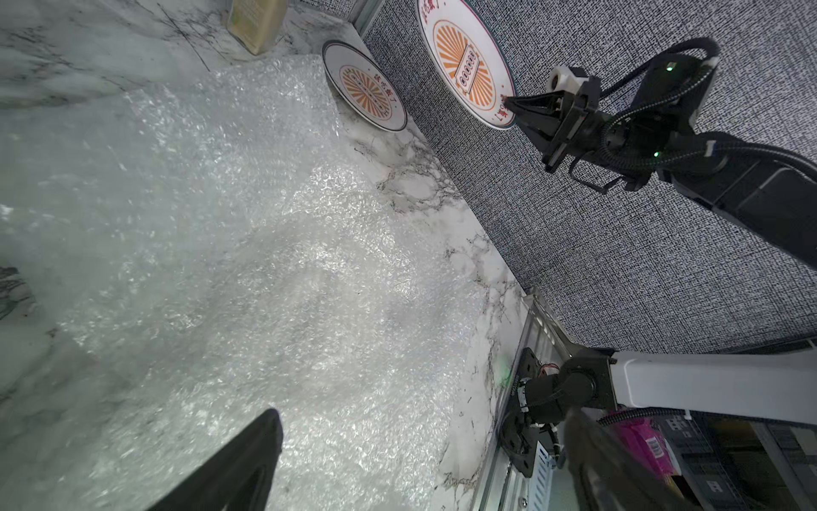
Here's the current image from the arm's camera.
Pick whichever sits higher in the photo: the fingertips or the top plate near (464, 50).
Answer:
In the photo, the top plate near (464, 50) appears higher than the fingertips.
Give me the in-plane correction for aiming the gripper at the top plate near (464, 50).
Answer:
You'd go 6.1 centimeters to the right and 14.3 centimeters up.
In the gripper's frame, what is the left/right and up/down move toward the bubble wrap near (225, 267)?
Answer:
The in-plane displacement from the gripper axis to the bubble wrap near (225, 267) amounts to 16.2 centimeters to the left and 2.9 centimeters down.
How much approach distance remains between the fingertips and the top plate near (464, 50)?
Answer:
I'd say 36.1 centimeters.
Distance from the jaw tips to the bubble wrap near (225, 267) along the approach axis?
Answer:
Something like 15.3 centimeters.
